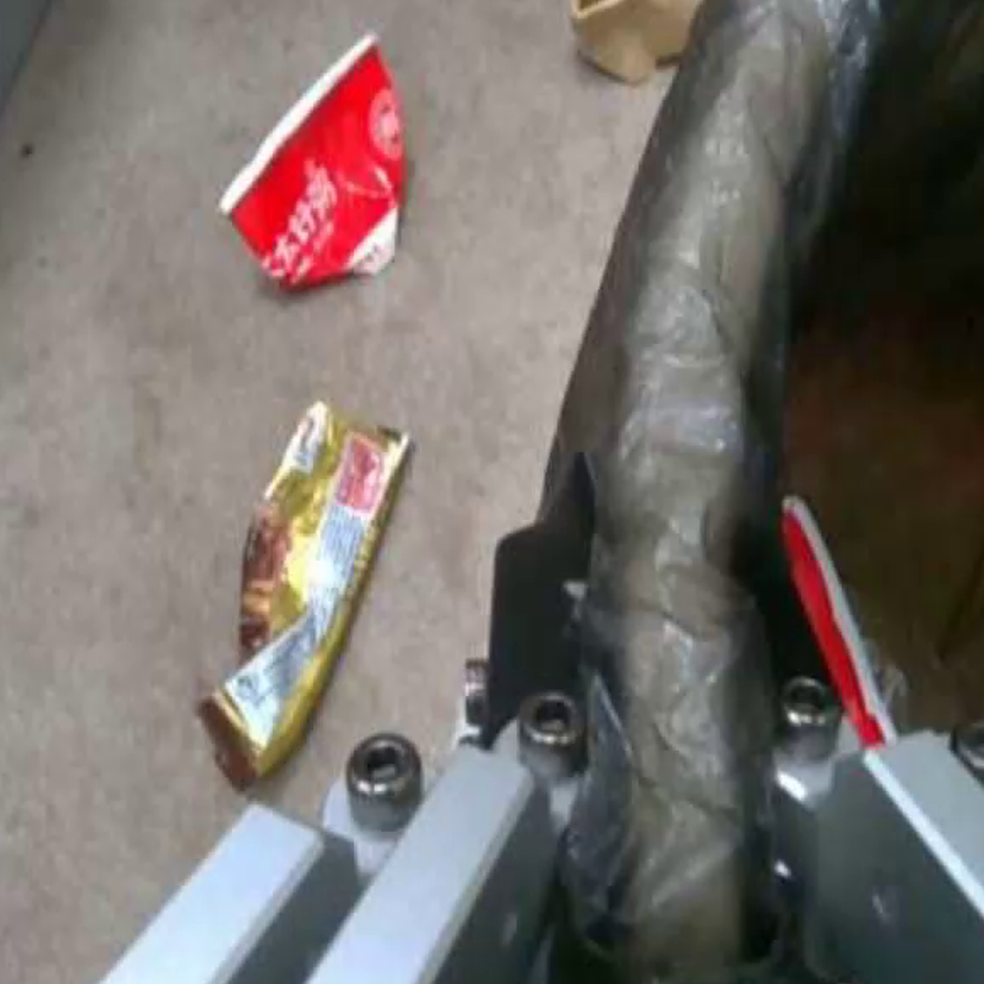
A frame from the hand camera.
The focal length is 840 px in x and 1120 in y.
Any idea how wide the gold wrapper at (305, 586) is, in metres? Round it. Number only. 0.06
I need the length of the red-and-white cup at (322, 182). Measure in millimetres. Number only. 151
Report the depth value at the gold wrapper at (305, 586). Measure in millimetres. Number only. 480
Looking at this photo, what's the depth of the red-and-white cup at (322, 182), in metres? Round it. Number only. 0.61
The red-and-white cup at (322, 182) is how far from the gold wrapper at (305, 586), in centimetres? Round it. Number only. 25
